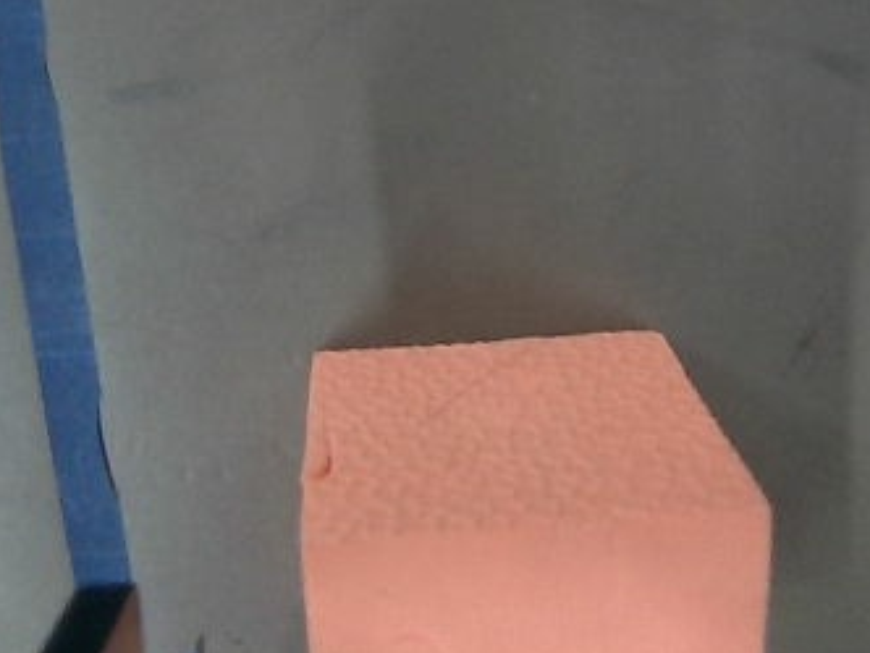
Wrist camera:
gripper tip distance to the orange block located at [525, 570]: 1.3 cm
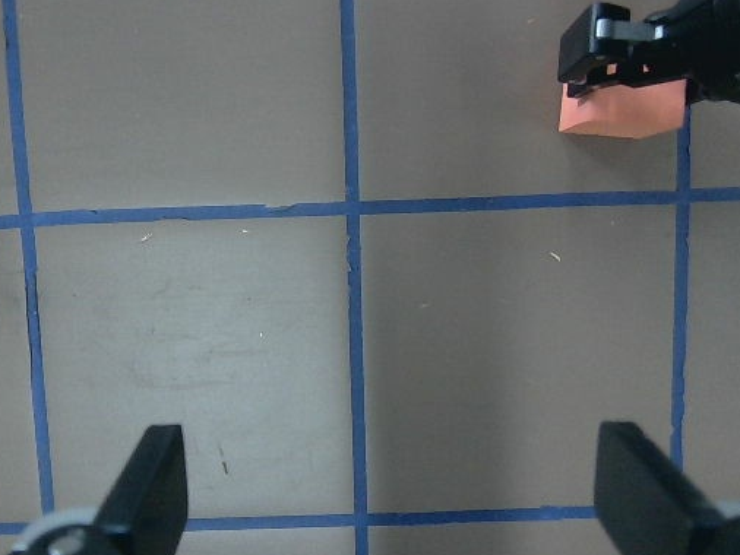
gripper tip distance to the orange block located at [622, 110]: 34.9 cm
